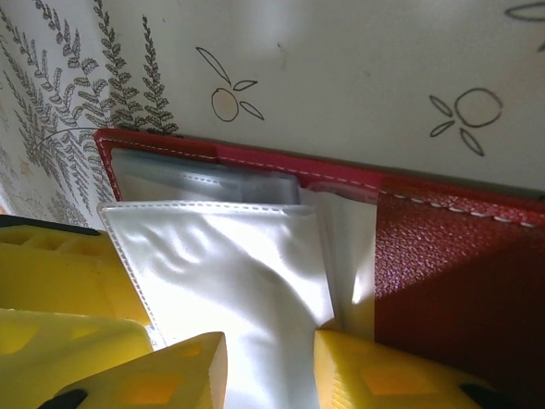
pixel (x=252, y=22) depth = 69 millimetres
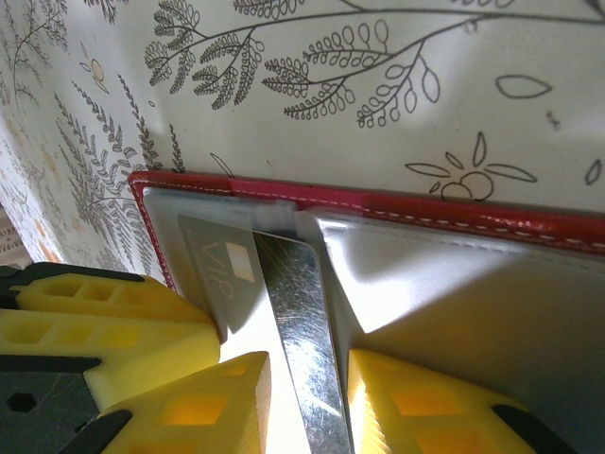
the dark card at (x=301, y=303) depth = 93 millimetres
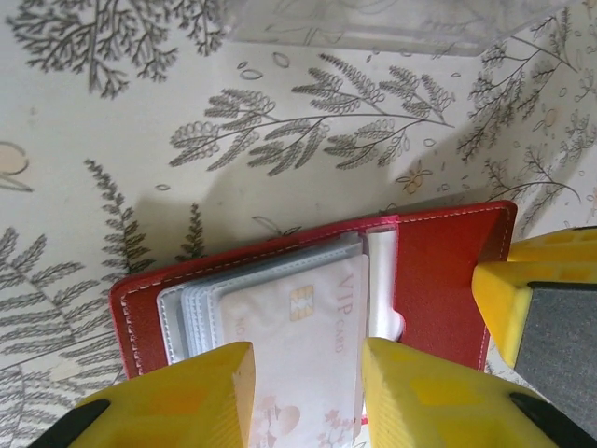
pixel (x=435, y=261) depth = 153 millimetres
